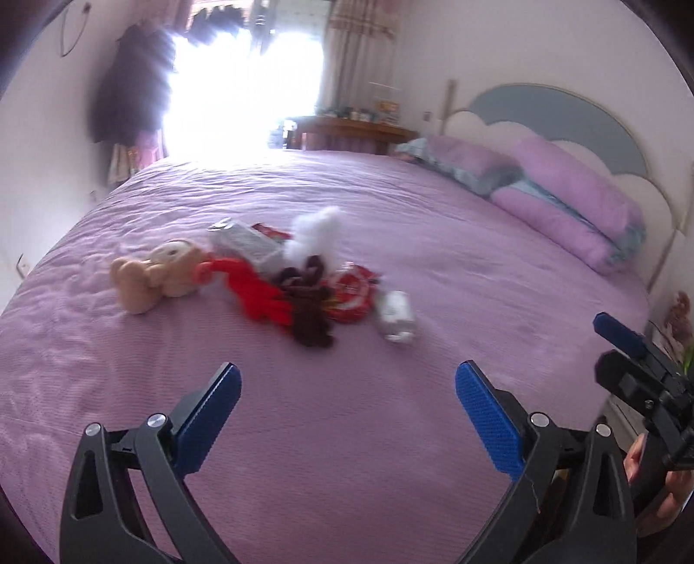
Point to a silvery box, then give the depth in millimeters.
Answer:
(247, 243), 270 millimeters

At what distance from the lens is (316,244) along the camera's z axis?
0.30m

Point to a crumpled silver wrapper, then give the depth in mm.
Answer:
(395, 315), 268 mm

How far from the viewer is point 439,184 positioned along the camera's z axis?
1.07 meters

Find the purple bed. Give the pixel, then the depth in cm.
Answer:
(391, 434), 18.1 cm

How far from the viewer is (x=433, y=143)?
4.238 ft

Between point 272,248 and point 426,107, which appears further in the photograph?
point 426,107

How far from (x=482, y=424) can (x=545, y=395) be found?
0.23m

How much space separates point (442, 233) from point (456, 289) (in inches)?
8.96

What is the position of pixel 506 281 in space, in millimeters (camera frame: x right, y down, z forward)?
(285, -16, 421)

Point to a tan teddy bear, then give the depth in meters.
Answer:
(152,273), 0.210 meters

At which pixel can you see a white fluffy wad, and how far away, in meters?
[317,234], 0.302 meters

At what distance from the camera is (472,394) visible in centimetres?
9.4

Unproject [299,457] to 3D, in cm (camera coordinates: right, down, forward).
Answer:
(-3.3, 11.5, 15.6)

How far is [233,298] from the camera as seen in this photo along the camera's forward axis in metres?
0.27

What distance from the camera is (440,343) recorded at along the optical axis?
0.27 metres

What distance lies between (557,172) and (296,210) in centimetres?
88.8

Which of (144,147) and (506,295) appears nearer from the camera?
(506,295)

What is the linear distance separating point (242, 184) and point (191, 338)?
0.56 metres

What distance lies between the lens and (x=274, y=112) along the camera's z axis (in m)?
1.76

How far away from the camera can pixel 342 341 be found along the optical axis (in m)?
0.25

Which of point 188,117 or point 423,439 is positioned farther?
point 188,117
